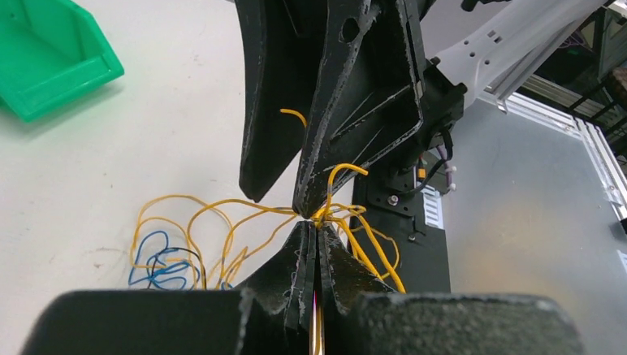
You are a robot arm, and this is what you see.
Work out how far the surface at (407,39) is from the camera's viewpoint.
Approximately 0.158 meters.
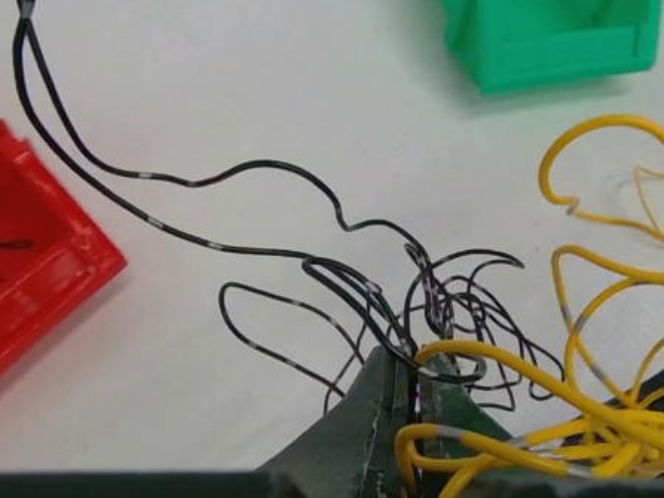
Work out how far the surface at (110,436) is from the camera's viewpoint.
Approximately 0.316 meters.
